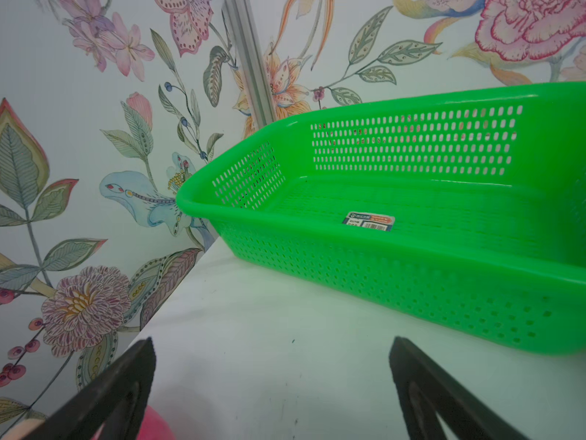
**Is the stem @ column 33, row 240 beyond where the jaws end up after a 6 centimetres advance along their pointing direction? Answer yes or no.**
Yes

**which way to nudge the arm for the stem @ column 33, row 240, left or right**
left

